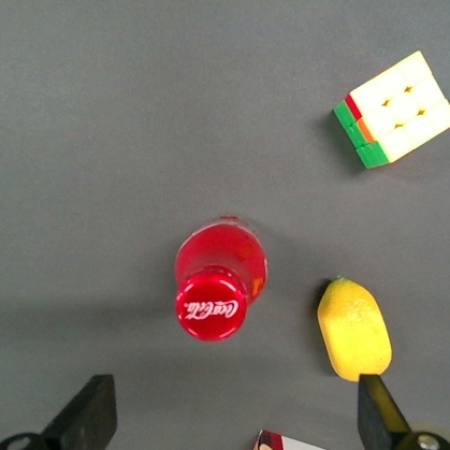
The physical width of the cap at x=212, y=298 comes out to 1.0 in.
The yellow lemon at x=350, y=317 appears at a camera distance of 11.9 in.
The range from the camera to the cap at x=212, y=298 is 6.1 in.
